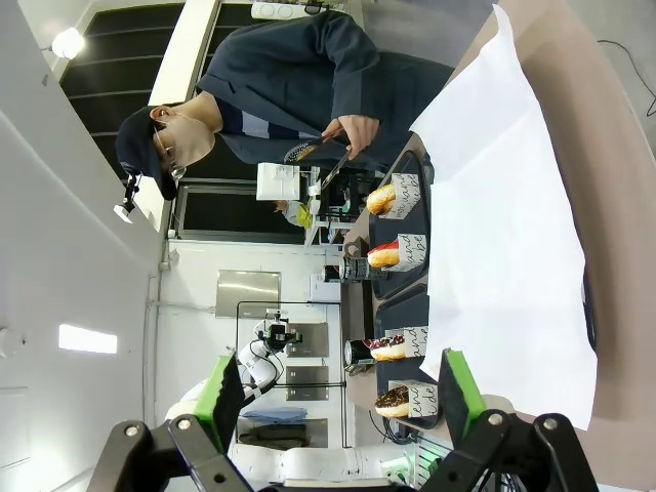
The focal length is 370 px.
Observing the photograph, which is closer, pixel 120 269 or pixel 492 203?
pixel 492 203

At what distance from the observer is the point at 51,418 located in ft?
5.515

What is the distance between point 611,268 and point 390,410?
17.53 inches

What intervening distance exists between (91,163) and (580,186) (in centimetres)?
286.7

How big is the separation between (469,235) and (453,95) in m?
0.205

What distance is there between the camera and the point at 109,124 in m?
3.133

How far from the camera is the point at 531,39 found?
35.0 centimetres

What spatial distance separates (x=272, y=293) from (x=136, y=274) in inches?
55.80

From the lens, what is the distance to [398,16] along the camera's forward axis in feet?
7.909

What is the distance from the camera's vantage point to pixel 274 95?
2.414 feet

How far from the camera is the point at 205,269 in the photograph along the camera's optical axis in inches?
151.09

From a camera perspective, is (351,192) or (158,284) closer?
(351,192)

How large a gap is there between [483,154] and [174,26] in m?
4.489

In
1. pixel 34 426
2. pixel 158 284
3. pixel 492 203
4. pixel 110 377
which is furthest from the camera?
pixel 158 284

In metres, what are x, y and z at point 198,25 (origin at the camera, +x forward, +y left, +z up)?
(3.591, 1.528, 2.673)

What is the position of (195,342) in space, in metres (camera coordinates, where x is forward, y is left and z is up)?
(3.612, 1.385, -0.930)

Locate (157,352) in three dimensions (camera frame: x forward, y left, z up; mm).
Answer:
(3514, 1794, -1034)

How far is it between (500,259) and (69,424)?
105.00 inches

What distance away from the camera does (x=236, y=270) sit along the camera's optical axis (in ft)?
12.752

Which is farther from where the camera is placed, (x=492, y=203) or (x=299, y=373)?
(x=299, y=373)

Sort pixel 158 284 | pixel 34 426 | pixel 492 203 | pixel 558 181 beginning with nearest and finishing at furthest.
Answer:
pixel 558 181 < pixel 492 203 < pixel 34 426 < pixel 158 284

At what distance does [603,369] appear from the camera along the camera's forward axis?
0.864 feet

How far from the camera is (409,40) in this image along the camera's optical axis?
7.315 feet
